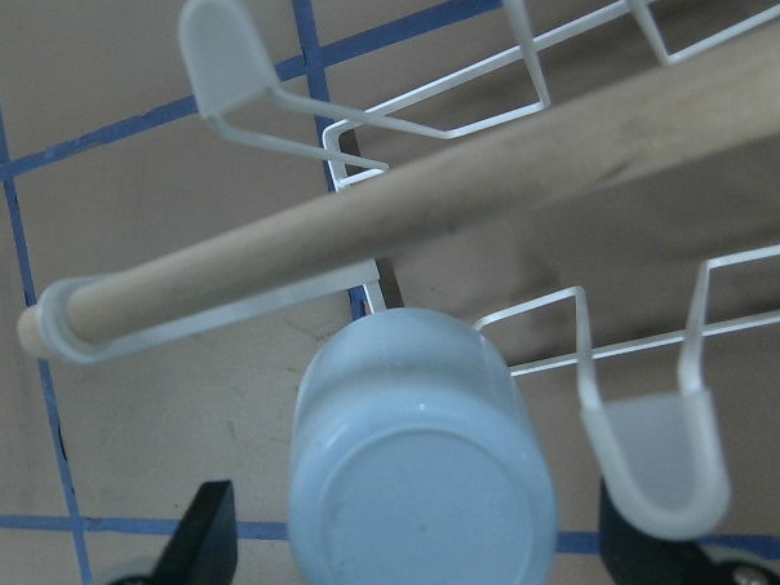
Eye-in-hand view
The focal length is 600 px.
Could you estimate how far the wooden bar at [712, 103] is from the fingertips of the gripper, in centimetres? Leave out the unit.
11.9
